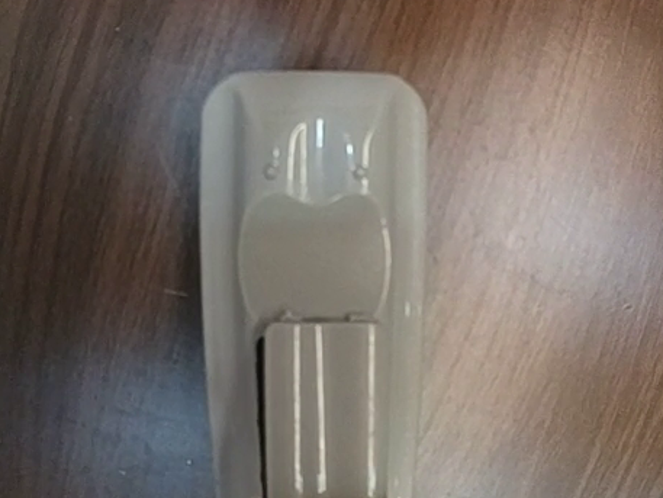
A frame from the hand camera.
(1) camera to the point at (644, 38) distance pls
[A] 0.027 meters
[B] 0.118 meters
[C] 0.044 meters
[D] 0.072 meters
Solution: [B] 0.118 meters
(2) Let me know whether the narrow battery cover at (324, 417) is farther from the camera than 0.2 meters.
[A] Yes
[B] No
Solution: [B] No
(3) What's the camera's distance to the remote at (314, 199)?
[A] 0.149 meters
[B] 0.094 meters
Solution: [B] 0.094 meters
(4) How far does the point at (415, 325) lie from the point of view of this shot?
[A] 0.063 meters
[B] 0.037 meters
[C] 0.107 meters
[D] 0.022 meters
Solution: [C] 0.107 meters
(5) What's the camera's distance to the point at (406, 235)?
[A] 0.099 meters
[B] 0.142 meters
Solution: [A] 0.099 meters
